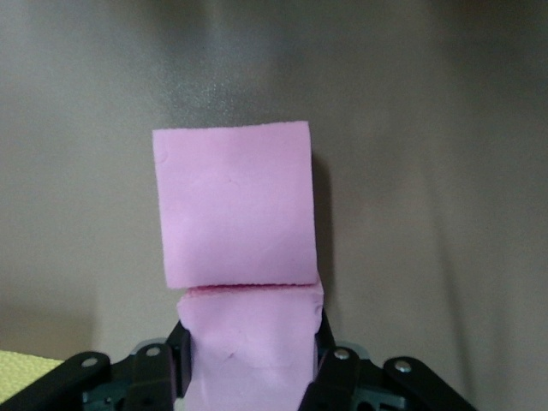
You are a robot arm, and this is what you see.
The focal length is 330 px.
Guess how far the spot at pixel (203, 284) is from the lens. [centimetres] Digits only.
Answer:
12.9
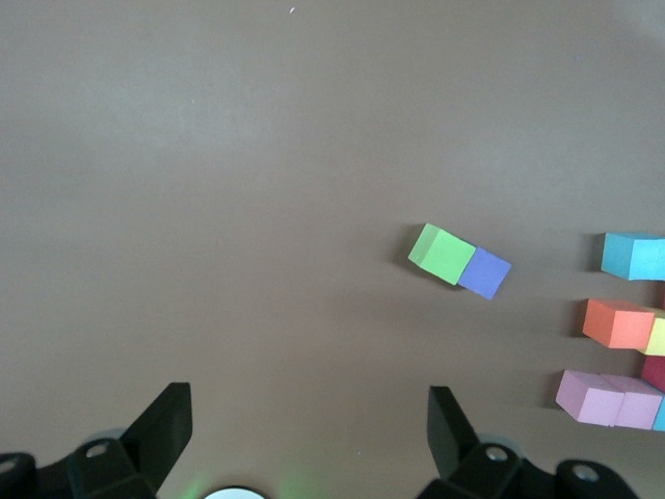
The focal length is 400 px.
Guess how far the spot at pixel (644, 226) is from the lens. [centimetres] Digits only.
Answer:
63.0
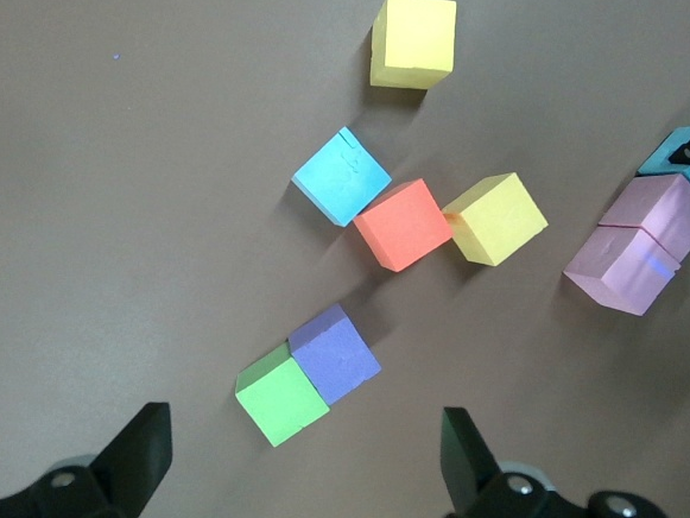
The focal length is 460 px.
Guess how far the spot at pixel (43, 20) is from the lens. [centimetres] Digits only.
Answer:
39.5
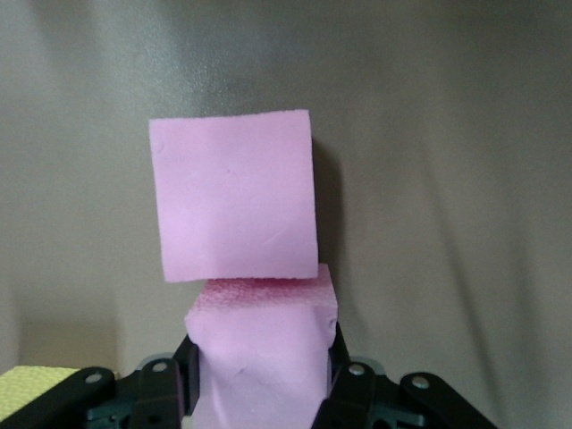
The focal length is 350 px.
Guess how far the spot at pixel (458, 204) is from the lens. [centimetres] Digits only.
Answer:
18.4
